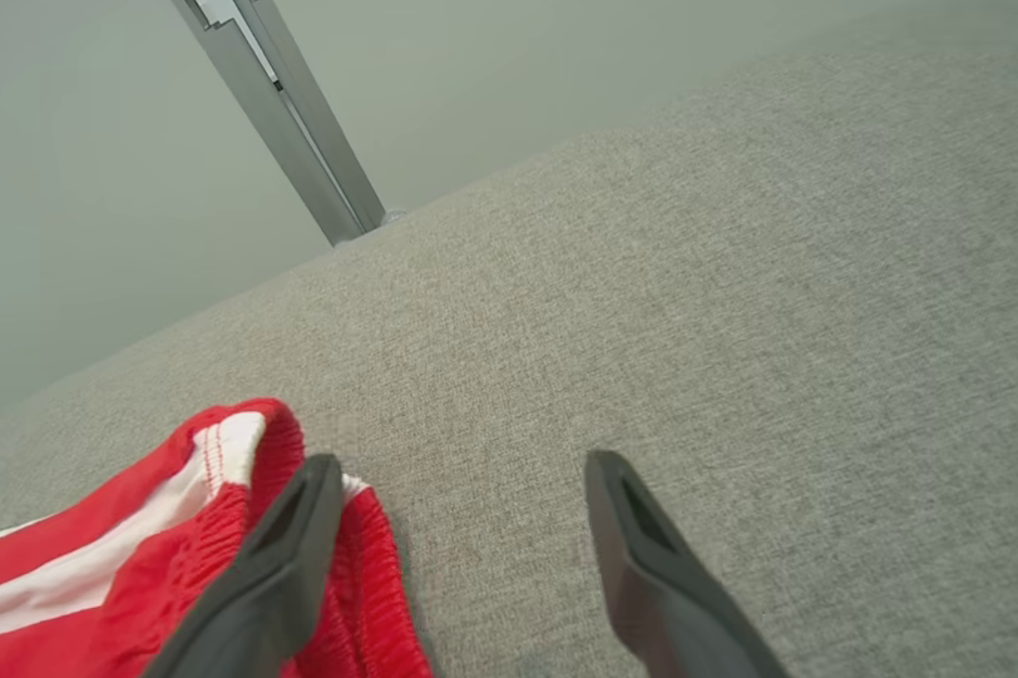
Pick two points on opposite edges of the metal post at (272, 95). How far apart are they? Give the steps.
Actual span: about 6.7 cm
Endpoints: (246, 113), (310, 71)
Span in pixels = sqrt((310 - 246)^2 + (113 - 71)^2) = 77 px
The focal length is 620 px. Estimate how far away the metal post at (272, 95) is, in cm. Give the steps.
Distance = focal length * actual span / span in pixels = 620 * 6.7 / 77 = 53.9 cm
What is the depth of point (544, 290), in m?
0.226
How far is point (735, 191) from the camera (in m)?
0.224
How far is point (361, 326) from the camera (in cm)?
26.2
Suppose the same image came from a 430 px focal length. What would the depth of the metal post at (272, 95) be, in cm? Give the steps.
Distance = focal length * actual span / span in pixels = 430 * 6.7 / 77 = 37.4 cm
